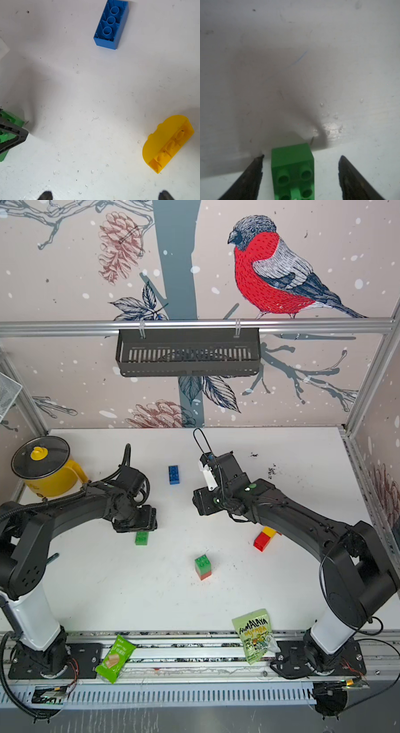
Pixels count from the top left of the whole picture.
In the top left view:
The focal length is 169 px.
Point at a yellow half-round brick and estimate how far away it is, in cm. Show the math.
Pixel: (166, 142)
Opposite edges: (146, 163), (186, 117)
Apparent size = √((186 − 146)² + (163 − 117)²) = 61 px
Physical size ≈ 6.3 cm
Distance = focal length × physical size ÷ apparent size = 169 × 6.3 ÷ 61 = 17.5 cm
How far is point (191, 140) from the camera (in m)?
0.21
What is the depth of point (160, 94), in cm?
22.9
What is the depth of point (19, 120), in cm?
25.5
